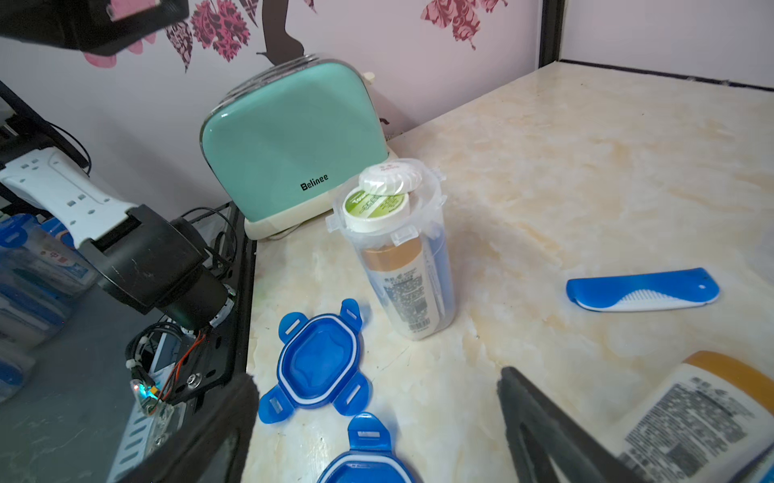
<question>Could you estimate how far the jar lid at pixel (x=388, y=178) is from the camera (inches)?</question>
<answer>Around 7.2 in.</answer>
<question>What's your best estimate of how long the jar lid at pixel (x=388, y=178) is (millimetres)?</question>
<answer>Around 44 mm, longest side.</answer>
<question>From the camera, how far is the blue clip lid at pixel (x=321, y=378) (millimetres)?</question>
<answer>The camera is 260 mm from the blue clip lid at pixel (x=321, y=378).</answer>
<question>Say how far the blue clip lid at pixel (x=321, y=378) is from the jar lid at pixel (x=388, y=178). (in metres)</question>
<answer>About 0.192 m apart.</answer>
